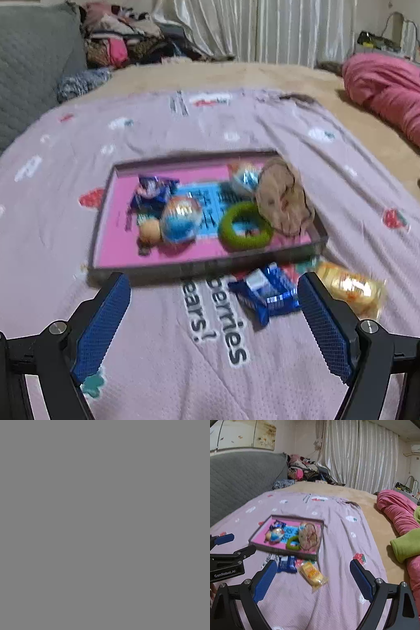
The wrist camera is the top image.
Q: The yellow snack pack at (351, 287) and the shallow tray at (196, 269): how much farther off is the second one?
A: Relative to the yellow snack pack at (351, 287), the shallow tray at (196, 269) is further back by 5.3 cm.
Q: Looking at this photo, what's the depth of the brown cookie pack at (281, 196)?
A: In this image, the depth of the brown cookie pack at (281, 196) is roughly 32.9 cm.
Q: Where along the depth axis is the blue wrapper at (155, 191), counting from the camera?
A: The camera is separated from the blue wrapper at (155, 191) by 37.6 cm.
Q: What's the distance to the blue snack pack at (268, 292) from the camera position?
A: The blue snack pack at (268, 292) sits 25.1 cm from the camera.
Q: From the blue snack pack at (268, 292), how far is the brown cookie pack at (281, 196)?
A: The direct distance between the blue snack pack at (268, 292) and the brown cookie pack at (281, 196) works out to 13.6 cm.
